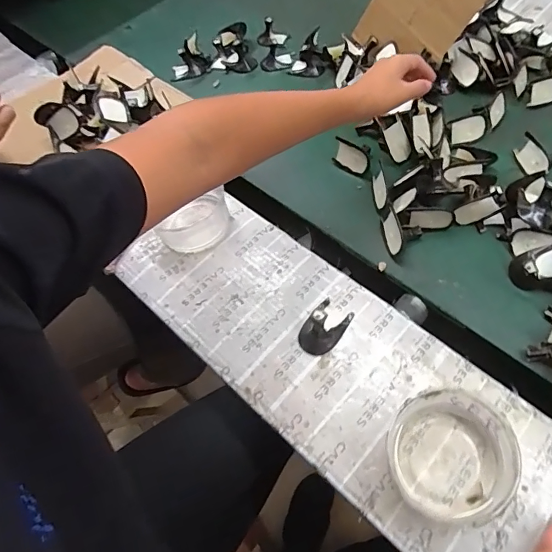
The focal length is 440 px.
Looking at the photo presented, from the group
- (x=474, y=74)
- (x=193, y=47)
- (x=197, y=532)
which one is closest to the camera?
(x=197, y=532)

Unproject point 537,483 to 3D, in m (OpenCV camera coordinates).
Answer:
(0.261, 0.207, 0.402)

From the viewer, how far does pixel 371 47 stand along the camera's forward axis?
75.0cm

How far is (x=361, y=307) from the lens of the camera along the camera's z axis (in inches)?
21.28

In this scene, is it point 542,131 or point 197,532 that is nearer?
point 197,532

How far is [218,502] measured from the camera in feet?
1.936

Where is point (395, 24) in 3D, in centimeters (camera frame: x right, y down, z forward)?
(20.6, -42.7, 71.4)

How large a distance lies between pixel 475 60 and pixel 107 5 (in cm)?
99.2

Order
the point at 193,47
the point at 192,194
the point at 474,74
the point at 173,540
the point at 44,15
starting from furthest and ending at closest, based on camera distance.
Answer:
the point at 44,15, the point at 193,47, the point at 474,74, the point at 173,540, the point at 192,194

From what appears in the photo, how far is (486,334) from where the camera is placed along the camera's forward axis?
505 millimetres

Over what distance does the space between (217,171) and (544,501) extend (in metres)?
0.446

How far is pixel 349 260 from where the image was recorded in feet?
2.252

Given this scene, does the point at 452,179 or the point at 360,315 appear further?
the point at 452,179

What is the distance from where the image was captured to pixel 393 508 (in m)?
0.423

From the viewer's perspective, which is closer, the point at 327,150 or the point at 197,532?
the point at 197,532

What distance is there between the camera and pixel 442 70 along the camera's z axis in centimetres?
73.8

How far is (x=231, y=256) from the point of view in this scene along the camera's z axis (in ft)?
2.059

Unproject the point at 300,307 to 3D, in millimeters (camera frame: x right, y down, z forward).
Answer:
(35, 40, 560)

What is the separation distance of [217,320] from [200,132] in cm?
25.9

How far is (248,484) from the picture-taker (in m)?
0.641

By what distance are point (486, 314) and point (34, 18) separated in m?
1.277

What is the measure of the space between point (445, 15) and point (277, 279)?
1.661 feet

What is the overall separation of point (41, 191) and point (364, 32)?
2.200 ft
